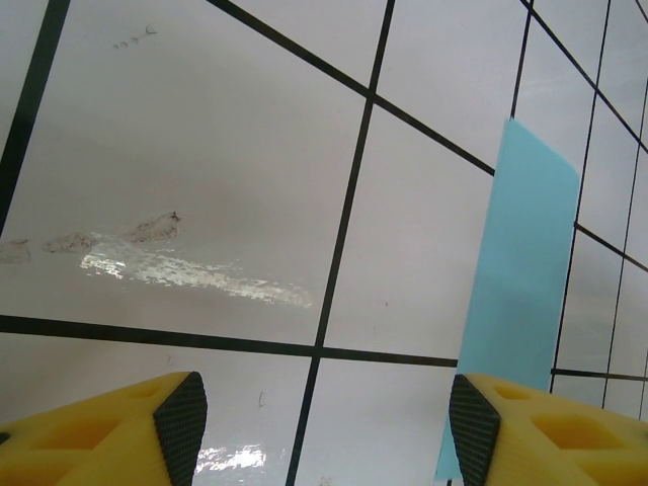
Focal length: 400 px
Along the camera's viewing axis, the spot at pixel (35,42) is 9 cm out.
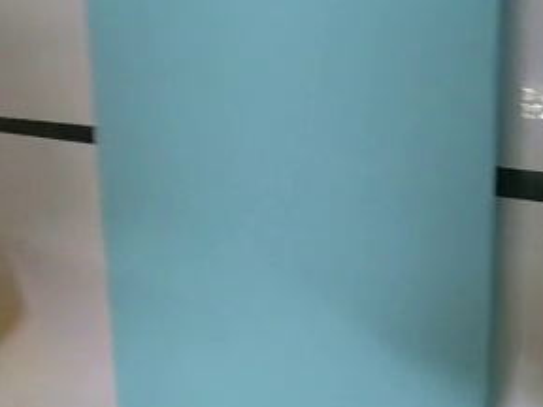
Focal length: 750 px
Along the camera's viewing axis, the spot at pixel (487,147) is 10 cm out.
